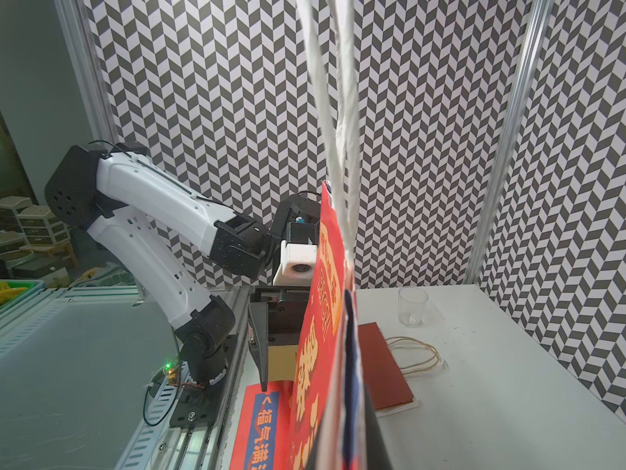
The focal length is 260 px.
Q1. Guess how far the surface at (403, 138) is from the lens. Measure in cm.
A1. 71.4 cm from the camera.

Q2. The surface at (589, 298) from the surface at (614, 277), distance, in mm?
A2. ~60 mm

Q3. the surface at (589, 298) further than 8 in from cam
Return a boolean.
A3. true

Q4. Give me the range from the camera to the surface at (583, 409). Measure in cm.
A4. 45.4 cm or so.

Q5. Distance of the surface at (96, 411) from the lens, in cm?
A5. Somewhere near 45.4 cm.

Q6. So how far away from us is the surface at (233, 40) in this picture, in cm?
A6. 59.7 cm, roughly.

